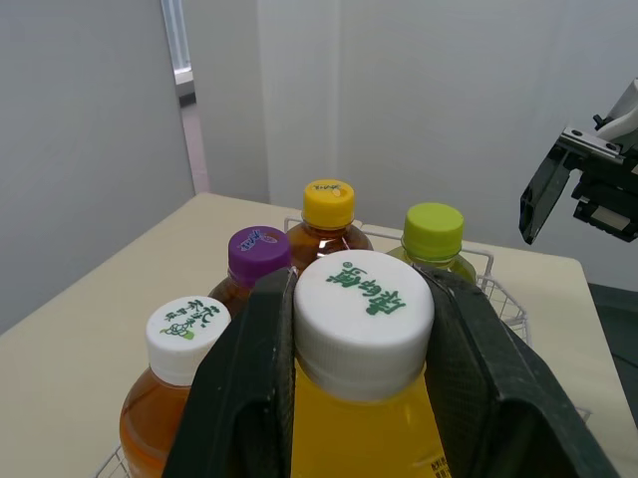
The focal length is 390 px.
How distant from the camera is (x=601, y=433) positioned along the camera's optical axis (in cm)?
39.0

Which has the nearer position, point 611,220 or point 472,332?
point 472,332

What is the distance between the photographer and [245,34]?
2.610 feet

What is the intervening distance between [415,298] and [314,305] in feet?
0.070

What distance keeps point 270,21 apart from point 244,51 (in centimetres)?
8.3

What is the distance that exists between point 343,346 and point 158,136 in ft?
2.852

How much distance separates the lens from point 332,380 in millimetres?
81

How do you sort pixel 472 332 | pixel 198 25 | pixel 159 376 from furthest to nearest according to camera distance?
1. pixel 198 25
2. pixel 159 376
3. pixel 472 332

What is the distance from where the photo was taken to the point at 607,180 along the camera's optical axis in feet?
0.706

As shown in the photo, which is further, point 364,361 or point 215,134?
point 215,134

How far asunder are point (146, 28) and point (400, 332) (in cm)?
87.1

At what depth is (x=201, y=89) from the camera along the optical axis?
89.6cm

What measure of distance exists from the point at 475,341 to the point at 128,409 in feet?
0.509

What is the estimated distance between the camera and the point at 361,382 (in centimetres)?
7.9

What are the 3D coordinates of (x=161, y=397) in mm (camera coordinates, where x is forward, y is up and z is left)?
(150, -61, 62)

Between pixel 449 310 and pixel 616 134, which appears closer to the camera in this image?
pixel 449 310

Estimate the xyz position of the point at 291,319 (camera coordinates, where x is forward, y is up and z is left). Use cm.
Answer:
(8.5, -1.7, 0.7)

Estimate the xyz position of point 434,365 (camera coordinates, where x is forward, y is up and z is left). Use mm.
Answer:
(82, -26, -23)

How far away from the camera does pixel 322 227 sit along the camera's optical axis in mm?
237

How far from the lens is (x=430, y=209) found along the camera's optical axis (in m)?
0.214

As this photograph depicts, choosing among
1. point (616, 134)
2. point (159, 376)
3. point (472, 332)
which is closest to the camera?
point (472, 332)

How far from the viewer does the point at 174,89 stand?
0.842 m
